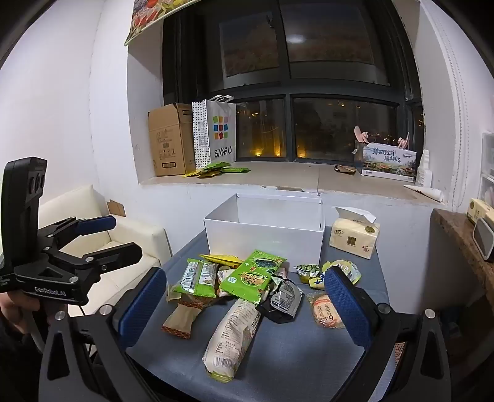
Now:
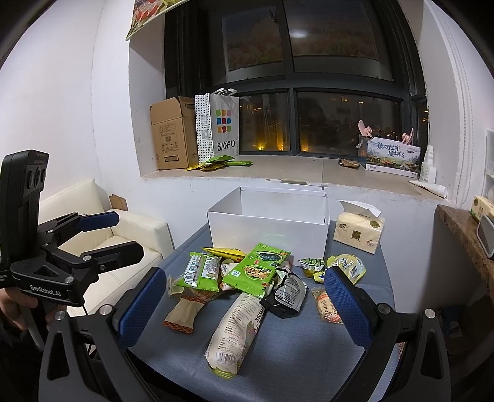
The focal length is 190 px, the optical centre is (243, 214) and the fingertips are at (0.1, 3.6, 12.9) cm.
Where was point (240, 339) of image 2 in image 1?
[236, 344]
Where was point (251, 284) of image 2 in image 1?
[247, 291]
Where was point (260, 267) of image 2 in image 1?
[256, 274]
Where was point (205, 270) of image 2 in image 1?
[202, 276]
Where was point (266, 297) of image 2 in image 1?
[262, 303]
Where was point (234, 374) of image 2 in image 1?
[231, 378]
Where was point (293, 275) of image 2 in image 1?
[288, 282]
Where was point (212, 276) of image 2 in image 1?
[209, 283]
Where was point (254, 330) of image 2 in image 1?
[251, 335]
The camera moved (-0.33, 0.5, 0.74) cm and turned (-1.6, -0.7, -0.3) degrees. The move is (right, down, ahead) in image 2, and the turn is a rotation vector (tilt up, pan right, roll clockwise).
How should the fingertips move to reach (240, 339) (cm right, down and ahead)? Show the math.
Same point in image 1: (236, 344)
Lens distortion: too large to triangulate
Estimated depth ≈ 23.1 cm
Right of the camera ≈ -0.5 cm
Down from the camera ≈ 18.1 cm
Offset = (right, down, depth) - fingertips = (-0.5, 18.1, 23.1) - (0.1, 3.6, 12.9) = (-0.6, 14.5, 10.2) cm
Between the fingers? no
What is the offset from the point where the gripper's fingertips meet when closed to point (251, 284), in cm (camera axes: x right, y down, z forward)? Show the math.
Same point in image 1: (247, 291)
Lens distortion: small
Corrected for the turn = (247, 291) rotated by (1.6, 0.7, 0.3) degrees = (249, 285)
Disparity in x = 249 - 251 = -2 px, too small to triangulate
Estimated depth ≈ 30.5 cm
Right of the camera ≈ 1.4 cm
Down from the camera ≈ 11.9 cm
Offset = (right, down, depth) - fingertips = (1.4, 11.9, 30.5) - (0.1, 3.6, 12.9) = (1.3, 8.3, 17.6) cm
Between the fingers? no
